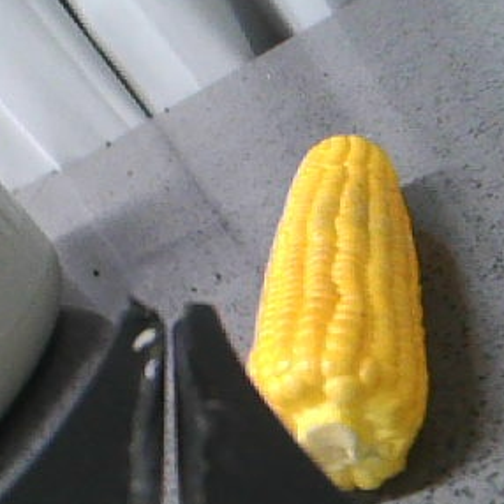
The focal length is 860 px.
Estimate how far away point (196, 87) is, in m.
0.722
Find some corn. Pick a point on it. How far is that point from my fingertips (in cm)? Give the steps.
Where the fingertips would meet: pixel (167, 365), depth: about 11.7 cm
Corn: pixel (337, 360), depth: about 22.0 cm
Ahead = object depth - fingertip depth = 22.0 - 11.7 = 10.3 cm
Right of the fingertips: about 4.4 cm
Down from the fingertips: about 2.6 cm
Straight-line distance = sqrt(ahead^2 + right^2 + down^2) = sqrt(10.3^2 + 4.4^2 + 2.6^2) = 11.5 cm
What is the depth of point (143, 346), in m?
0.098
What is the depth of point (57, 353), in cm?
44.5
